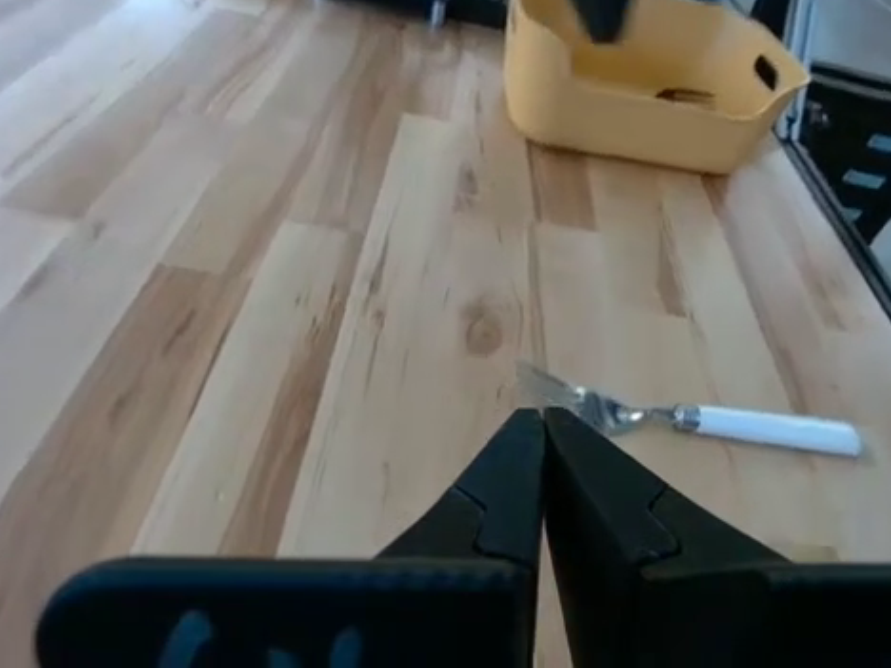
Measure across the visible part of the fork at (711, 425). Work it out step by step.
Physical size: about 16.1 cm
Endpoints: (524, 393), (861, 452)
Size in the image = sqrt((861 - 524)^2 + (452 - 393)^2) = 342 px
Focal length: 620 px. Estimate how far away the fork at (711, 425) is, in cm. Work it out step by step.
Distance = focal length * physical size / size in the image = 620 * 16.1 / 342 = 29.2 cm
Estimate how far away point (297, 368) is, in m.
0.257
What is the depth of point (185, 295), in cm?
27.1
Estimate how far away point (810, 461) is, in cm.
27.9
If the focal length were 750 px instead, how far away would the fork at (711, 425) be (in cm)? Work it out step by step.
Distance = focal length * physical size / size in the image = 750 * 16.1 / 342 = 35.3 cm
